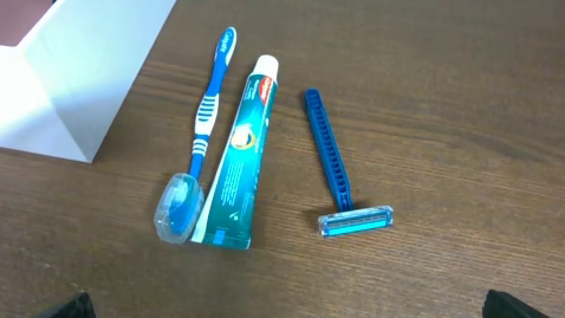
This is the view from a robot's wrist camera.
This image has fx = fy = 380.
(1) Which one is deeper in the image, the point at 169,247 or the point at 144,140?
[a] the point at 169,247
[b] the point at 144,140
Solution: [b] the point at 144,140
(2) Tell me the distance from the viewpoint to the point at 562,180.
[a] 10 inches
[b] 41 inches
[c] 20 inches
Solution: [a] 10 inches
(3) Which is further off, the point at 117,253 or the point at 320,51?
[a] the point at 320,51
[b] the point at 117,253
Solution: [a] the point at 320,51
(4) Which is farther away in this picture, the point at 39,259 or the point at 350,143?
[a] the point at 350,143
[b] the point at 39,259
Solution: [a] the point at 350,143
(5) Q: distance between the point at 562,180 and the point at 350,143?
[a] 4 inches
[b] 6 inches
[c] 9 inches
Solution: [b] 6 inches
